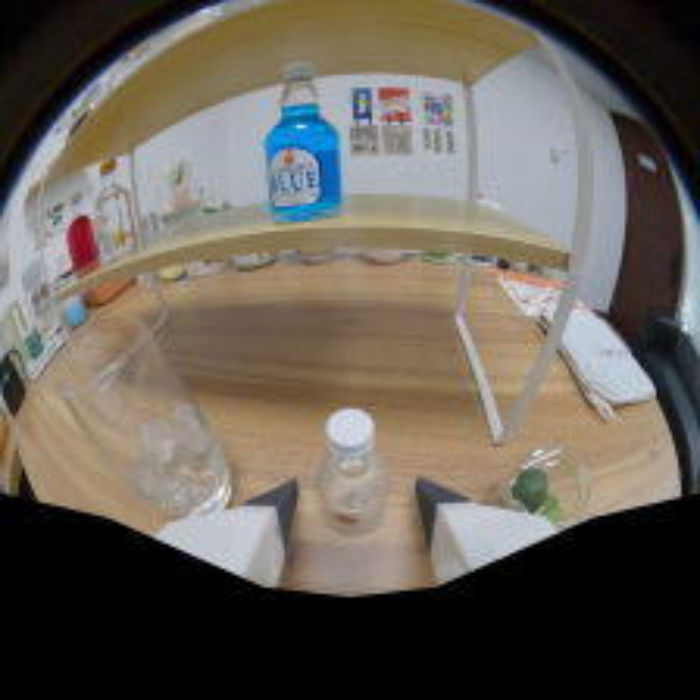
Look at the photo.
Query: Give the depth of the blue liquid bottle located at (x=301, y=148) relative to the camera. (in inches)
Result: 3.9 inches.
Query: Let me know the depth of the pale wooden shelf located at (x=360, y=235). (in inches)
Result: 4.4 inches.
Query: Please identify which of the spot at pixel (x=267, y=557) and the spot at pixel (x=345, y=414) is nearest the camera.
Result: The spot at pixel (x=267, y=557).
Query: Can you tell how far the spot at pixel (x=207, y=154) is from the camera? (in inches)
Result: 50.1 inches.
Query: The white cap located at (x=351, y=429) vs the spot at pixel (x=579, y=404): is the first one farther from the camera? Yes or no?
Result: No.
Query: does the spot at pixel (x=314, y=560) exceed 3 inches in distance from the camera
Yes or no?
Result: Yes.
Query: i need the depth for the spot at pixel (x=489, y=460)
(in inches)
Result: 7.1 inches.
